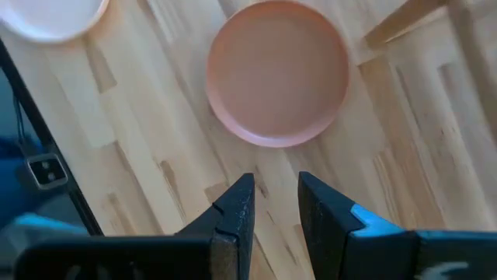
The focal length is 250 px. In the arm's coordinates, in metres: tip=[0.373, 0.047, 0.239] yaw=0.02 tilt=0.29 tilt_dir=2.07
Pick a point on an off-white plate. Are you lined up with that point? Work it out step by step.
Off-white plate: pixel (47, 20)
Spot straight below the gripper: (284, 136)
Offset right in the image ≈ -0.344 m
Offset up in the image ≈ 0.165 m
Image right, in the arm's axes = (cos(yaw), sin(yaw)) = (cos(0.02), sin(0.02)) = (1.000, 0.020)
Image up, in the arm's axes = (-sin(yaw), cos(yaw)) = (-0.020, 1.000)
Move = offset right × image right + offset up × image up = -0.344 × (1.000, 0.020) + 0.165 × (-0.020, 1.000) = (-0.347, 0.158) m
Goal = tip + move = (0.373, 0.047) + (-0.347, 0.158) = (0.026, 0.205) m
Length of the move = √((-0.347)² + 0.158²) = 0.381 m
Lined up (within 0.02 m)? 0.381 ≥ 0.02, so no
